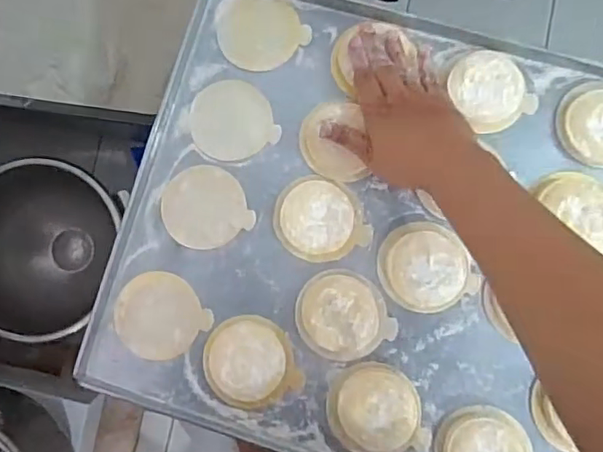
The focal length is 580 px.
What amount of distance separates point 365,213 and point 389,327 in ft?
0.334

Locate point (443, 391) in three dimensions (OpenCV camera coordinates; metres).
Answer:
(0.114, 0.139, 0.548)

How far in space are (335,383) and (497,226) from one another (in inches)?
7.70

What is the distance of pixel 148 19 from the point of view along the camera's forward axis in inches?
46.62

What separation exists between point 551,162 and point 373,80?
176 mm

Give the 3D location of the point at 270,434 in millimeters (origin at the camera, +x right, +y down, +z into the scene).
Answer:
(-32, 178, 524)

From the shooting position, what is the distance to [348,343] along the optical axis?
0.525m

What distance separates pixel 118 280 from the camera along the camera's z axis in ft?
1.678

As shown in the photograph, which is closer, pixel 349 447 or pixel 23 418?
pixel 349 447

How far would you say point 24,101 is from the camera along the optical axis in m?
0.851

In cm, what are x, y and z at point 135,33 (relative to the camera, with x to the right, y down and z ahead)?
(-36.1, -41.7, 118.7)

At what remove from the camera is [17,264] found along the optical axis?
3.641 feet

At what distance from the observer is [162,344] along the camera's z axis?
51.5 centimetres

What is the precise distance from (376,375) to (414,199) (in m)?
0.159

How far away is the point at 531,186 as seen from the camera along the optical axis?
563mm

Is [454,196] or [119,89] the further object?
[119,89]

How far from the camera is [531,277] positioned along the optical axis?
427mm

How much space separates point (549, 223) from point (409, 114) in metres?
0.132

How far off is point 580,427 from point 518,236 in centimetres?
12.0

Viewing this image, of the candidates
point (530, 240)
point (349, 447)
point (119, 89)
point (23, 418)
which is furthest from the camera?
point (119, 89)

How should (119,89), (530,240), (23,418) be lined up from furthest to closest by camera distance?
(119,89) → (23,418) → (530,240)

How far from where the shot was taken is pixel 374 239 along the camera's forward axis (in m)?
0.547

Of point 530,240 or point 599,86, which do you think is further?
point 599,86
